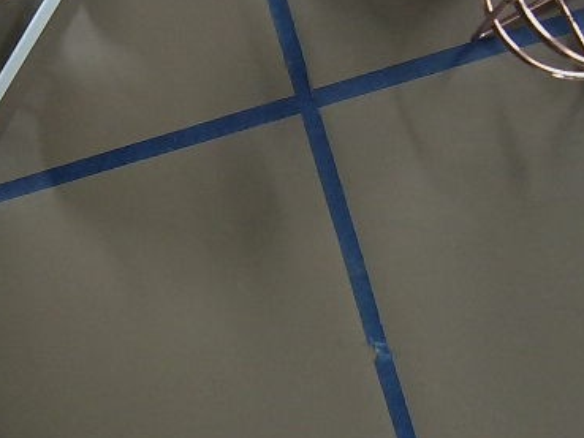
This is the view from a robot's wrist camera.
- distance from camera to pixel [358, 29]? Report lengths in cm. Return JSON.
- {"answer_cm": 37}
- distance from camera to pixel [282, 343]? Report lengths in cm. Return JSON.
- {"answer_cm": 40}
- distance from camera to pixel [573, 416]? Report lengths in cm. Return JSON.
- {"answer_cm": 39}
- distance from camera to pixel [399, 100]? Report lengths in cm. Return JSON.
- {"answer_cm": 37}
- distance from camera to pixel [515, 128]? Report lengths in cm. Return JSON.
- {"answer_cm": 37}
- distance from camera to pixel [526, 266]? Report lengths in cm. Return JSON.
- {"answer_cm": 38}
